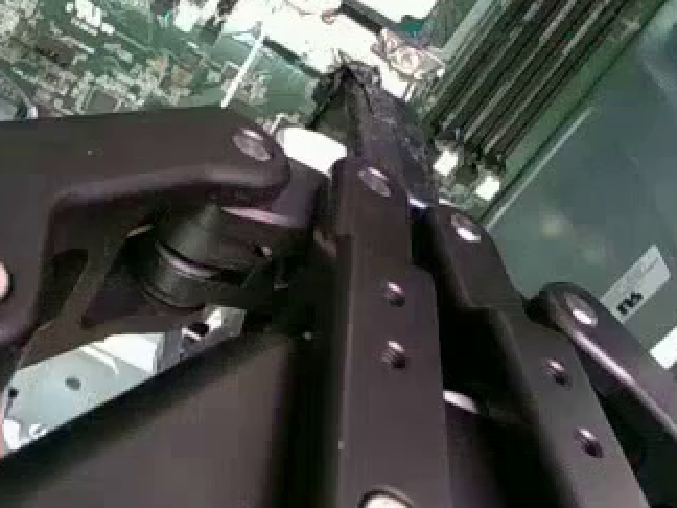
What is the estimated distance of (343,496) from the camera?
0.066 meters

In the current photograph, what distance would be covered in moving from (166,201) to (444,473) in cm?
4.9

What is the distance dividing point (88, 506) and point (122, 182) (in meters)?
0.043

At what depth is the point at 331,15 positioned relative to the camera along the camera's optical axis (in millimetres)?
252

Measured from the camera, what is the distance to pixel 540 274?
10.84 inches

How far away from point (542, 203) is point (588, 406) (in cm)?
19.5

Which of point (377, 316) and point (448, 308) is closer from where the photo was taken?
point (377, 316)

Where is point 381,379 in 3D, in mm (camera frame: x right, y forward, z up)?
(4, 82, -12)

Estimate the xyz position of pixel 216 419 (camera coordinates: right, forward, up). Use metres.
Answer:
(-0.011, 0.077, -0.015)

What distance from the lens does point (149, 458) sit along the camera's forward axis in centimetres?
7.0

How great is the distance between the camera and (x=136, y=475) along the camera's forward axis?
0.067 metres

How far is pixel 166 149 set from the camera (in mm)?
105

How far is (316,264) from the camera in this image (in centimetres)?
10.7

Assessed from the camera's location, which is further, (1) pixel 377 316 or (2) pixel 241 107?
(2) pixel 241 107

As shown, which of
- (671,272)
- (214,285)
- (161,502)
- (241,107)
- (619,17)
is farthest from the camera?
(241,107)

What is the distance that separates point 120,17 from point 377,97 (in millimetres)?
129

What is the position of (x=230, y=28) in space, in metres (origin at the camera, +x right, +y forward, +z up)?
(-0.035, 0.260, 0.072)

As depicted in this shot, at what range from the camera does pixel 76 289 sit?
3.98 inches

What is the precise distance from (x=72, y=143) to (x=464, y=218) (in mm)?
67

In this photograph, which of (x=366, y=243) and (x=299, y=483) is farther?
(x=366, y=243)

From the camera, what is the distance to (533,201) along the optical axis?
28.6 centimetres

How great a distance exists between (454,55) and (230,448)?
0.678ft

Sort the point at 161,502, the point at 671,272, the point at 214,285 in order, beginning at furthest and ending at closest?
1. the point at 671,272
2. the point at 214,285
3. the point at 161,502
